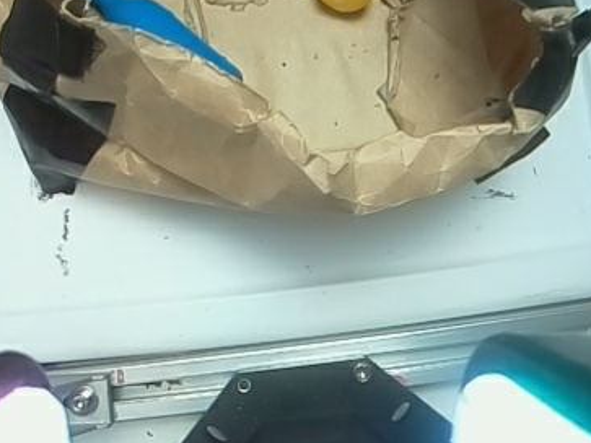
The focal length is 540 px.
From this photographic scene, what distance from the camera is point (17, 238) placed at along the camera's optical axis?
0.283m

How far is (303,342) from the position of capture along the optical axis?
0.948ft

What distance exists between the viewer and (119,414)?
0.280 m

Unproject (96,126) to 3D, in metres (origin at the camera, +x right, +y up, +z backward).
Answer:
(-0.082, 0.039, -0.214)

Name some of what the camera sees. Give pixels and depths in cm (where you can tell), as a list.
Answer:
- blue bowling pin (158, 21)
- white lid (240, 269): 28.8 cm
- brown paper basin (287, 157)

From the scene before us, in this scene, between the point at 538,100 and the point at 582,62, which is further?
the point at 582,62

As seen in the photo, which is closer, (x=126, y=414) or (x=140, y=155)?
(x=140, y=155)

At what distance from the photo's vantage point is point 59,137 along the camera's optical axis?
0.230m

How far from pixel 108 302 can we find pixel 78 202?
5.7 centimetres

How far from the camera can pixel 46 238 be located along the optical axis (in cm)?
28.4

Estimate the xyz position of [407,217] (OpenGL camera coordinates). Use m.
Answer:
(0.060, 0.002, -0.294)

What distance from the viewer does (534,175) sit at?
30.0 centimetres

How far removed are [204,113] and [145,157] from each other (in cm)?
4.8

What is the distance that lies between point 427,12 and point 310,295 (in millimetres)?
170

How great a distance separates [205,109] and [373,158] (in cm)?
6.2

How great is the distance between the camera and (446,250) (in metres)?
0.295

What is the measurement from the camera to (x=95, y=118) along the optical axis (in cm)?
21.0
